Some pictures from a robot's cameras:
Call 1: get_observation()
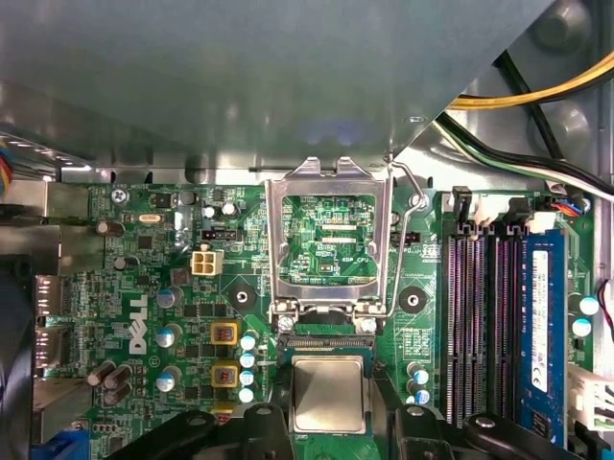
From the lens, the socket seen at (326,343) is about six inches away.
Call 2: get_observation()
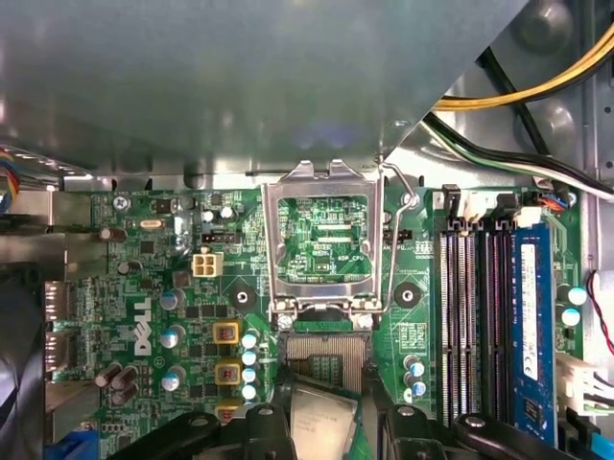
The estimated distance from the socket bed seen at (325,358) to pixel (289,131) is four inches.
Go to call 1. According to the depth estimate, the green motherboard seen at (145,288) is seven inches from the camera.
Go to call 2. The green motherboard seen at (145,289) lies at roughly seven inches from the camera.
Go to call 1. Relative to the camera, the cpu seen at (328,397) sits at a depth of six inches.
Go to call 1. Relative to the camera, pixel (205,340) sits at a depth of seven inches.
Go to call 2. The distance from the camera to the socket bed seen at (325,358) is seven inches.
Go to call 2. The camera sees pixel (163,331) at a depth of six inches.
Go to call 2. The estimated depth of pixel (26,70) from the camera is three inches.
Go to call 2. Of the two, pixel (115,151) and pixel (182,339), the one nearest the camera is pixel (115,151).
